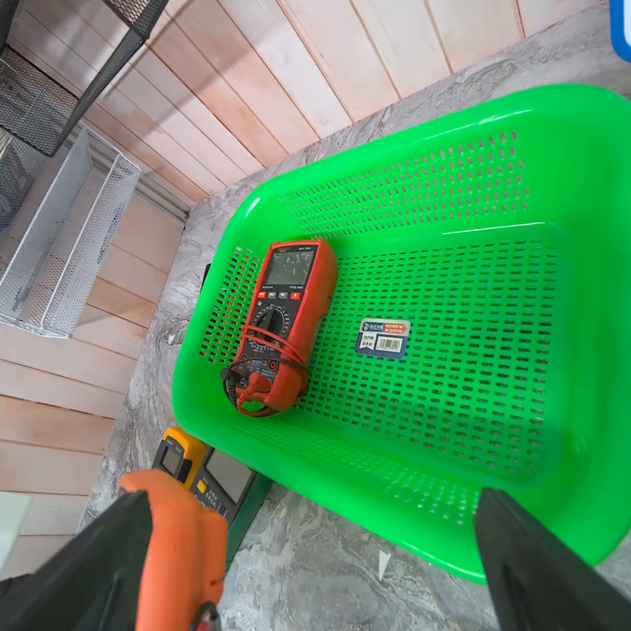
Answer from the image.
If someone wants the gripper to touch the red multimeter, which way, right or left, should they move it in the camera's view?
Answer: left
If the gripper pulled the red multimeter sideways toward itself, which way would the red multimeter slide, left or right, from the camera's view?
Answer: right
